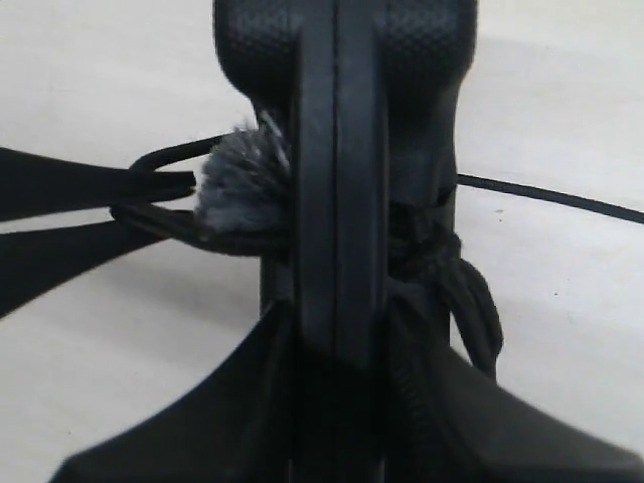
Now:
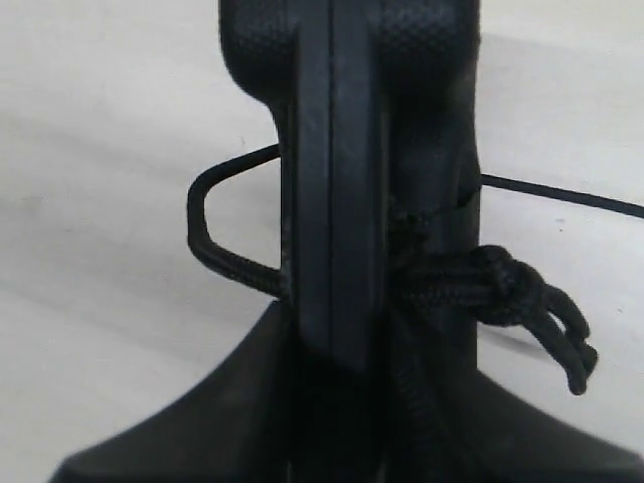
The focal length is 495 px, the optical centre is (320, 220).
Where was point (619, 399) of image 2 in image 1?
[558, 379]
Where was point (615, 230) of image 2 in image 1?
[550, 219]
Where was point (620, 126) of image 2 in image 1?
[553, 120]
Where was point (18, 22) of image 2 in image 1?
out of view
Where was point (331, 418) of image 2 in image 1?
moved
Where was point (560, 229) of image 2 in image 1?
[500, 219]
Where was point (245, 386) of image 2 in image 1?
on the gripper
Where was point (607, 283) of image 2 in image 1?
[544, 269]
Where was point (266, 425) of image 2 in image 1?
on the gripper
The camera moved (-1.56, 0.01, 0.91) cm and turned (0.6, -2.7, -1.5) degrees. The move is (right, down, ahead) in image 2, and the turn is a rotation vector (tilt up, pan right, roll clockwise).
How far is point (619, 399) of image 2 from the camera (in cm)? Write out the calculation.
Same point in image 1: (558, 379)
Lens distortion: small
Without the rotation = (558, 379) rotated by (-0.6, 2.7, 1.5) degrees = (584, 395)
Parallax in x = 584 - 619 = -35 px
Pixels from centre = 584 - 320 = 264 px
Depth = (focal length · move right - pixels from centre · move ahead) / parallax = (495 · (-1.56) - 264 · 0.91) / (-35) = (-772.2 - 240.24) / (-35) = -1012.44 / (-35) = 28.9 cm
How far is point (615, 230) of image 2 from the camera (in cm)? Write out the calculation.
Same point in image 1: (550, 219)
Lens distortion: small
Without the rotation = (550, 219) rotated by (-0.6, 2.7, 1.5) degrees = (579, 231)
Parallax in x = 579 - 615 = -36 px
Pixels from centre = 579 - 320 = 259 px
Depth = (focal length · move right - pixels from centre · move ahead) / parallax = (495 · (-1.56) - 259 · 0.91) / (-36) = (-772.2 - 235.69) / (-36) = -1007.89 / (-36) = 28.0 cm
